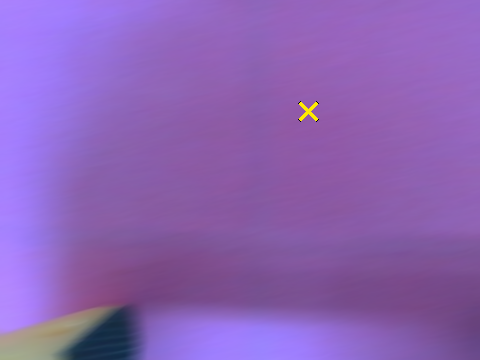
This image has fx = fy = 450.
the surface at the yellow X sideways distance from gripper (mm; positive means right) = -2
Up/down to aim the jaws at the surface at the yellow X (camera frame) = up
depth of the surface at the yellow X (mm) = 87
